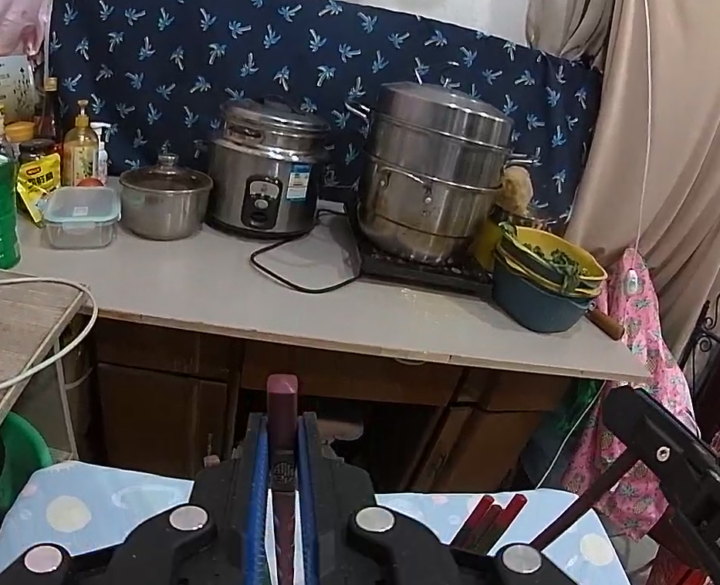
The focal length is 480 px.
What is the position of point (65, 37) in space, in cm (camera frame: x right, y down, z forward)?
(-71.1, -66.0, 89.8)

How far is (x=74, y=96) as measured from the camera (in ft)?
3.222

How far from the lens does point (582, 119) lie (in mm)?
1113

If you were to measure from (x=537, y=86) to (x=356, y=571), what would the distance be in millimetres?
1275

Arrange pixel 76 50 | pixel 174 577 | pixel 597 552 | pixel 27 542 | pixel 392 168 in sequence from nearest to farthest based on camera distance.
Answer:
pixel 174 577
pixel 27 542
pixel 597 552
pixel 392 168
pixel 76 50

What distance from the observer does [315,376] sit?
843 millimetres

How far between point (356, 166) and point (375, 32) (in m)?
0.344

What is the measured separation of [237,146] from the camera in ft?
2.824

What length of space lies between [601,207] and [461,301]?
0.552 m

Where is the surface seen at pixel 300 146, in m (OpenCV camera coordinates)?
(-0.111, -0.288, 0.899)

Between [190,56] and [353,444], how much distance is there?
1.110 m

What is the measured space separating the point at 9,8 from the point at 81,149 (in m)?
0.392

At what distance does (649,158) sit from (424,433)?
3.020 ft

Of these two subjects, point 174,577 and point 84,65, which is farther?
point 84,65

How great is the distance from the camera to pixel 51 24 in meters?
0.869

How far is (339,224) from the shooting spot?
1142 mm

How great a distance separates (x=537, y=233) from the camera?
0.967 meters

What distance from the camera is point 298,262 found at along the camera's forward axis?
2.950ft

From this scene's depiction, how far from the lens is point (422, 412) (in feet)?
3.436

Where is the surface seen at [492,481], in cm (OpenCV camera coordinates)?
(35.6, 47.8, 112.7)

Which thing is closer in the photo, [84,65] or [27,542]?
[27,542]

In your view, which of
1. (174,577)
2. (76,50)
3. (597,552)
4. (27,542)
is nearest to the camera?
(174,577)

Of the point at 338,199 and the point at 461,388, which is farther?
the point at 338,199
